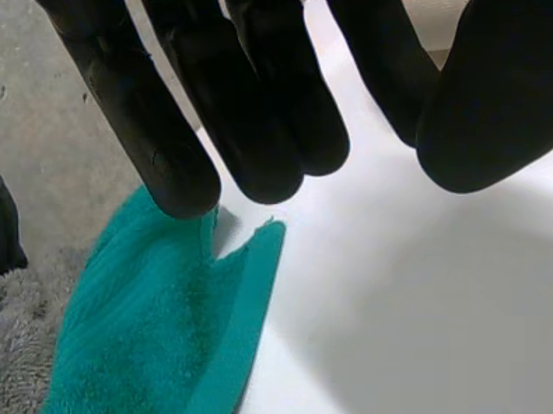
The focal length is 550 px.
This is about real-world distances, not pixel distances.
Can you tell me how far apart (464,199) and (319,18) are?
34.3 cm

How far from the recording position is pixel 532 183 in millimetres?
171

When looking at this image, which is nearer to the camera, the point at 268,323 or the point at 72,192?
the point at 268,323

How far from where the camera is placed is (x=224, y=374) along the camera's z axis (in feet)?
0.721

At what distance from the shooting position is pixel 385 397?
16.3cm

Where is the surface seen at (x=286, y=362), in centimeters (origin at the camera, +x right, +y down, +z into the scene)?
(0.4, 5.9, 20.9)

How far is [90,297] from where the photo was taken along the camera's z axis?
0.241m

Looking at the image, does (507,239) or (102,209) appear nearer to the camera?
(507,239)

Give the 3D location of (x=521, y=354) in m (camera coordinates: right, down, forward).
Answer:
(0.064, 0.039, 0.139)

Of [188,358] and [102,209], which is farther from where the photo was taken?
[102,209]

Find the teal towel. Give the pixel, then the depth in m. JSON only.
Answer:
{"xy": [151, 358], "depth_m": 0.226}

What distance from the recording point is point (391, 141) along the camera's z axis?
253 millimetres

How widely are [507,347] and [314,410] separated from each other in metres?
0.070

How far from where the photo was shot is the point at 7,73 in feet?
1.656

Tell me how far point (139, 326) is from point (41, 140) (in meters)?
0.348

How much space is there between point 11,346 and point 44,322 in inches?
0.60

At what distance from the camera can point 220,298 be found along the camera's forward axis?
0.823 feet

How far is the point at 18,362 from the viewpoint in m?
0.236
